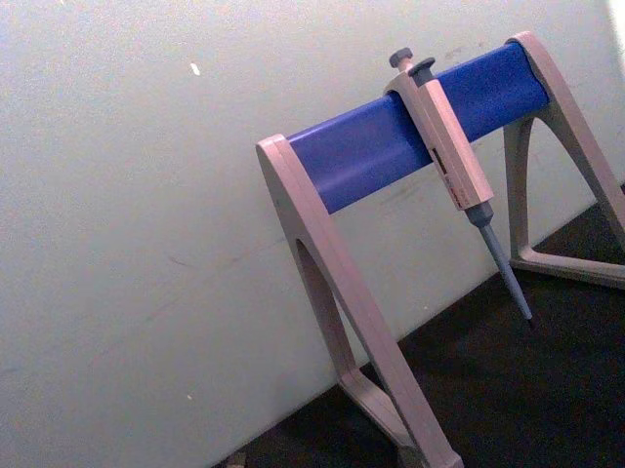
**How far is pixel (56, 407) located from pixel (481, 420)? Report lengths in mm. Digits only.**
362

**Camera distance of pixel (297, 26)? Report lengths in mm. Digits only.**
371

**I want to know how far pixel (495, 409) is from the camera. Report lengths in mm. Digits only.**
237

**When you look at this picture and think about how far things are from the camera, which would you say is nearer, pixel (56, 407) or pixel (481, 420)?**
pixel (481, 420)

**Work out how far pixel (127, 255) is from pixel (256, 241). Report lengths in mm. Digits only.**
120

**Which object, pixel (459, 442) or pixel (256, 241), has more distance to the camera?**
pixel (256, 241)

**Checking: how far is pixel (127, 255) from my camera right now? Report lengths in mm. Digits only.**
351

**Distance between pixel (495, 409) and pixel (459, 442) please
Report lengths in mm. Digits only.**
31

